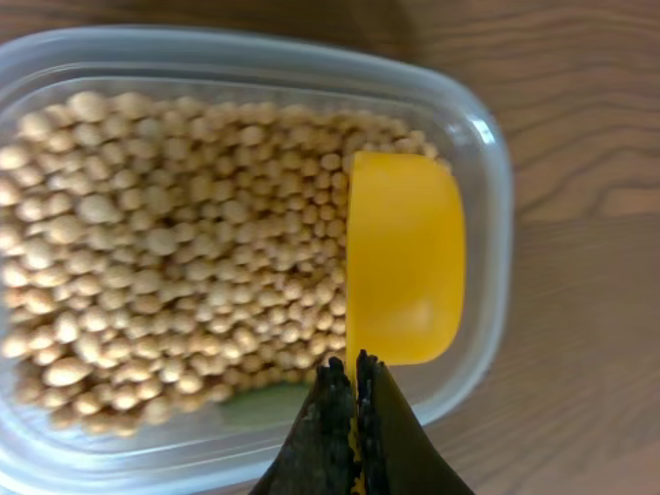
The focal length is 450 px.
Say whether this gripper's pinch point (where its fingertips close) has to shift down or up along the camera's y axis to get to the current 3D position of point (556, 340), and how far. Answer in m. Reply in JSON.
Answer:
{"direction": "down", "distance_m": 0.024}

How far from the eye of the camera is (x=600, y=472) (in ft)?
1.022

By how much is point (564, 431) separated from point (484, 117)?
24.4 centimetres

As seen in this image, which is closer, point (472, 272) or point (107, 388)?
point (107, 388)

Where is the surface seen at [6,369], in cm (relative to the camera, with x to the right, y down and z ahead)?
(-7.8, 3.0, 10.9)

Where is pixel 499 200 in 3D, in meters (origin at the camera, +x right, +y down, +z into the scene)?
(0.058, -0.016, 0.152)

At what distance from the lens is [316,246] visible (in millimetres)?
153

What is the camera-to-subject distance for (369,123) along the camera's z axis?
151mm

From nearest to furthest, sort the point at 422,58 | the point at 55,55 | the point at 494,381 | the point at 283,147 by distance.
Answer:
the point at 55,55
the point at 283,147
the point at 422,58
the point at 494,381

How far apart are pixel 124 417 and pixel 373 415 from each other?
0.283 ft

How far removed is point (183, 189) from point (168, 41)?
4.1 cm

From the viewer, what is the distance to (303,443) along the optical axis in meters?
0.064

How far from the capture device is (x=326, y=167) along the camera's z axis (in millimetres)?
150

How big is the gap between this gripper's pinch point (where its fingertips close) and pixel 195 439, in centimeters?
5.4

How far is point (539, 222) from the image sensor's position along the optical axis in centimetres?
25.9

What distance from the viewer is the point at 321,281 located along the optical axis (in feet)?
0.510

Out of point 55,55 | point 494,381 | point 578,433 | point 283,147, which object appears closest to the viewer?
point 55,55

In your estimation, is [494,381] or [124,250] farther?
[494,381]

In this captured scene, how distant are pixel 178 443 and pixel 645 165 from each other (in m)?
0.325

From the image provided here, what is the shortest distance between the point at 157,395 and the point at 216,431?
2.0 cm

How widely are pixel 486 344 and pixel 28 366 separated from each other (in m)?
0.138

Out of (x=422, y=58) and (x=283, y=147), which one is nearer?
(x=283, y=147)

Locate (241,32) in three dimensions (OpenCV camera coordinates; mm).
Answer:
(-36, -87, 180)

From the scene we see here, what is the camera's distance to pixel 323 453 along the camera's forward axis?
2.42 inches

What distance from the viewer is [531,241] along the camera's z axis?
0.258 metres

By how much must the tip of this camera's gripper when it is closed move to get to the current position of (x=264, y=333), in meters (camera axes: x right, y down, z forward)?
(-0.024, -0.006, 0.054)

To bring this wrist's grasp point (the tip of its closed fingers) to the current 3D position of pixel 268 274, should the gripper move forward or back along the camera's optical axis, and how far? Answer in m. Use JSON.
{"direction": "forward", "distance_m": 0.053}
